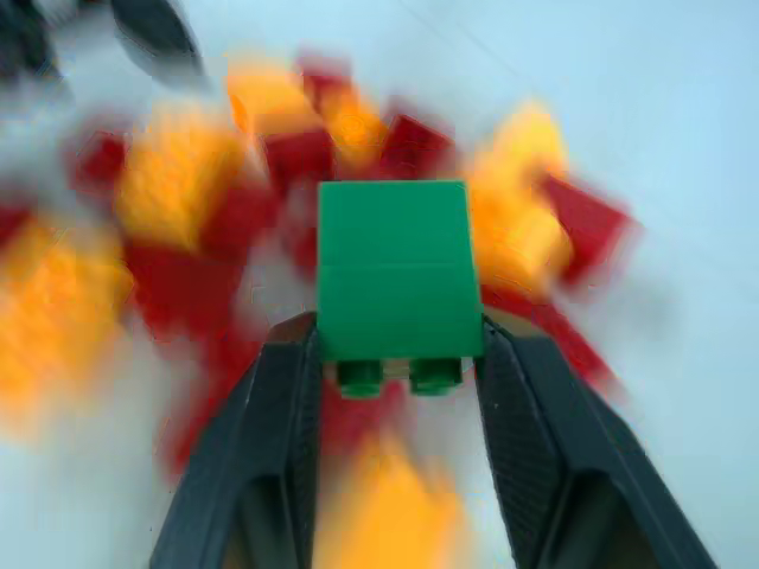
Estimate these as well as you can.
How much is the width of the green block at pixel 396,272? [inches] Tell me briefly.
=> Width-wise, the green block at pixel 396,272 comes in at 1.2 inches.
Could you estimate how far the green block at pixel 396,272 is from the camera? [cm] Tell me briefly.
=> The range from the camera to the green block at pixel 396,272 is 9.1 centimetres.
